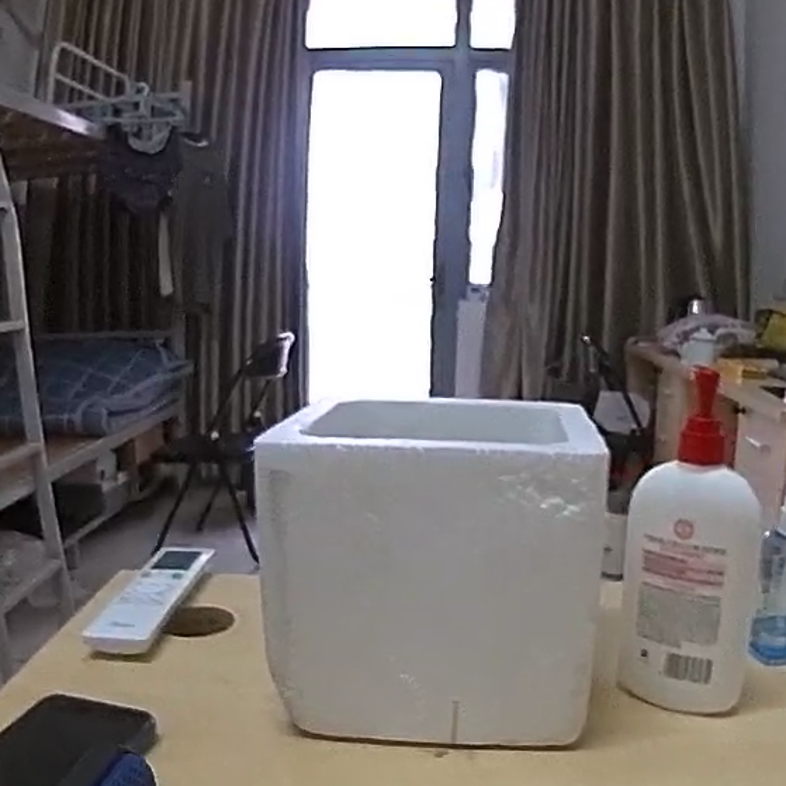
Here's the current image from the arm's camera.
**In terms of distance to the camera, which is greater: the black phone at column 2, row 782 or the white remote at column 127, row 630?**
That's the white remote.

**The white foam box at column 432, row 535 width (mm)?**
It measures about 169 millimetres.

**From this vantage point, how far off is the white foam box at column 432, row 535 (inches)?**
16.3 inches from the camera.

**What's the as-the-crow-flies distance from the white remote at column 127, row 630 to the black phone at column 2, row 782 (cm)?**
Around 18.4 centimetres, point to point.

